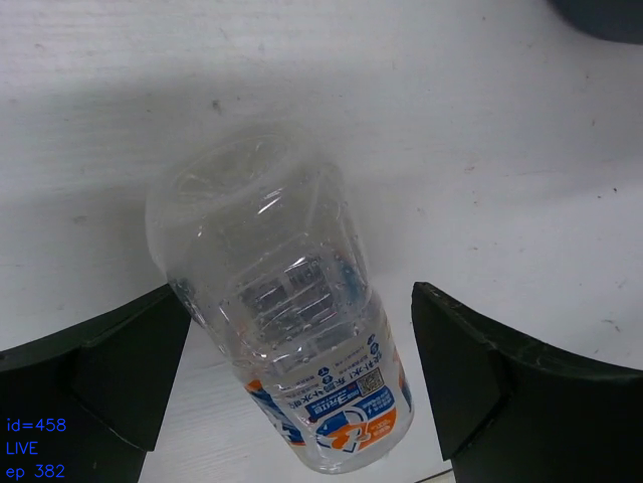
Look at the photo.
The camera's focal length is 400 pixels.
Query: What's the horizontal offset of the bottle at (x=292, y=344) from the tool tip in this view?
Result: 0.002 meters to the left
